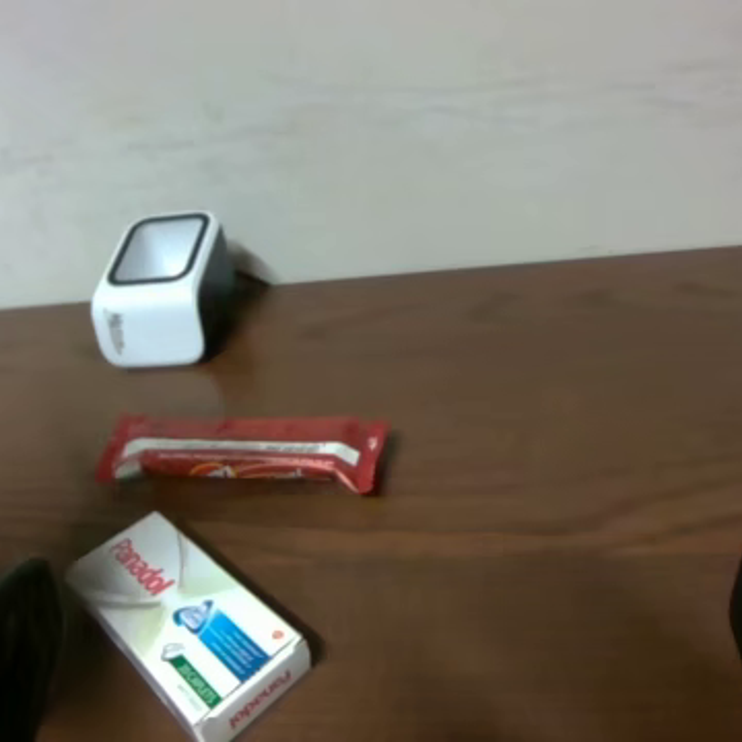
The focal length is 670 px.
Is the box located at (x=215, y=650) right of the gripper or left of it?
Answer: left
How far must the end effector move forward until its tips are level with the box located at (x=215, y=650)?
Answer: about 121 millimeters
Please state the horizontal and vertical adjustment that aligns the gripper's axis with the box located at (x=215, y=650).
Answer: left: 68 millimeters and down: 139 millimeters
